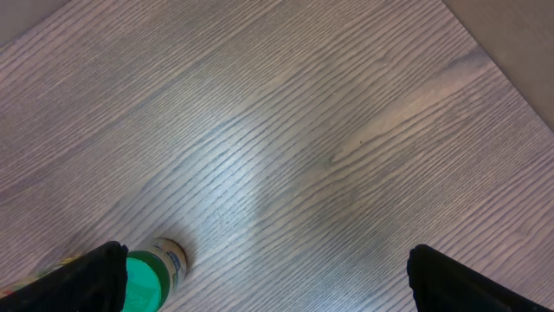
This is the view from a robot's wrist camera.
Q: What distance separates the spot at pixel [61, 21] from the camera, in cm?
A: 36.7 centimeters
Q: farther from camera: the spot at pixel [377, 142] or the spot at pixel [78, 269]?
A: The spot at pixel [377, 142]
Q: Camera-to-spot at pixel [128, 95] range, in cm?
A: 36.1 centimeters
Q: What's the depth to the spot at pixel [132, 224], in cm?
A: 34.9 centimeters
